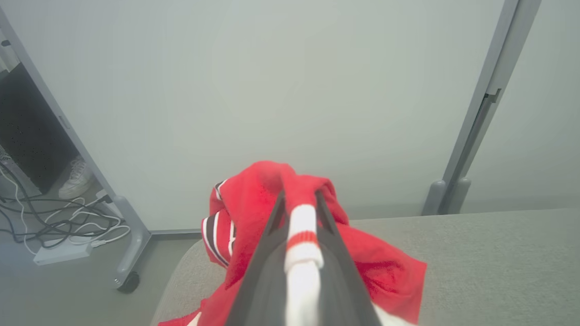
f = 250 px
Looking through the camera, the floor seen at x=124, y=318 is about 66.5 cm away.
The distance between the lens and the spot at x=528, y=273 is 32.4 cm.
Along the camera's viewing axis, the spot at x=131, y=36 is 47.0 cm out.
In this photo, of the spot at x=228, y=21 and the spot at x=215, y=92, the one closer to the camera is the spot at x=228, y=21.
